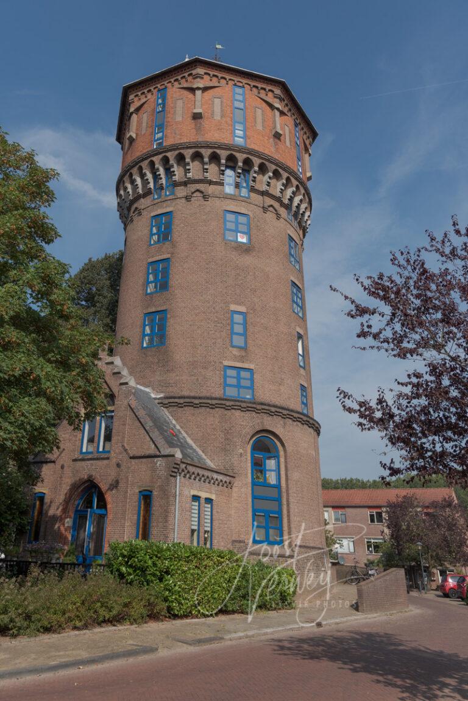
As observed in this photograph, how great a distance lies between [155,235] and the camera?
30.4 meters

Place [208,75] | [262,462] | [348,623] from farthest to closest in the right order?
[208,75], [262,462], [348,623]

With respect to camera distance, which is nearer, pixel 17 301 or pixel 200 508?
pixel 17 301

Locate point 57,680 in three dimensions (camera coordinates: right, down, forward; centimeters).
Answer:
(-296, 554, 899)

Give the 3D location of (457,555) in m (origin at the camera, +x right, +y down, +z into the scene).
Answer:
(18.62, 17.12, 44.72)

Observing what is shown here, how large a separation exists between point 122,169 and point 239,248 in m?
10.5

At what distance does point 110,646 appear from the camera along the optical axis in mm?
11414

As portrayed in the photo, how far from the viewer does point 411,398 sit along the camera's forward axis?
32.2ft

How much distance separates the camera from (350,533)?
67.4 meters

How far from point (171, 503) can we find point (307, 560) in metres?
9.41

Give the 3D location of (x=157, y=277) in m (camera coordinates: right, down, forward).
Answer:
(-4.15, -3.97, 29.09)

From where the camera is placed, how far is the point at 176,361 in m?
26.5

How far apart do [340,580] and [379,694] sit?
30301mm

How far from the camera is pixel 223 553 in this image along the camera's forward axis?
18641mm

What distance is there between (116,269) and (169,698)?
1609 inches

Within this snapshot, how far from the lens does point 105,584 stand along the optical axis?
48.1ft

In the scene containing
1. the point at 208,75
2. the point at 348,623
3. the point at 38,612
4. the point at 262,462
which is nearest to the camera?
the point at 38,612

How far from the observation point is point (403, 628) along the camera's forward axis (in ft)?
60.0

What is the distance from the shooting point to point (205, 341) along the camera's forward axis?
26766 mm

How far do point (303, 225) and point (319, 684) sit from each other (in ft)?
95.8

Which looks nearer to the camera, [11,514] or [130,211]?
[11,514]

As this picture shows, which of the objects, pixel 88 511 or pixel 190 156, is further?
pixel 190 156

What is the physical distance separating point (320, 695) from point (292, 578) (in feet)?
48.3
